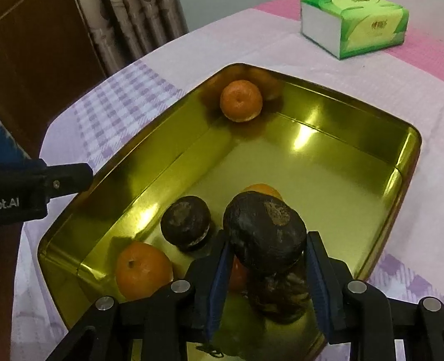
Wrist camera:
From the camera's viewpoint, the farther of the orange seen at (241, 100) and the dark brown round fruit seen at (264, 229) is the orange.
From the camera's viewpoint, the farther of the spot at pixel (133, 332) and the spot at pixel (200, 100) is the spot at pixel (200, 100).
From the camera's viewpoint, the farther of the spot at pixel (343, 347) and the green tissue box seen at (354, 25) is the green tissue box seen at (354, 25).
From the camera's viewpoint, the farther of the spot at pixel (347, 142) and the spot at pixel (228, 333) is the spot at pixel (347, 142).
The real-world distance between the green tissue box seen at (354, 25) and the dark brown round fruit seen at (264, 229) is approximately 27.6 centimetres.
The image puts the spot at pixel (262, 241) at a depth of 10.3 centimetres.
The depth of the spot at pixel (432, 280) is 11.6 centimetres.
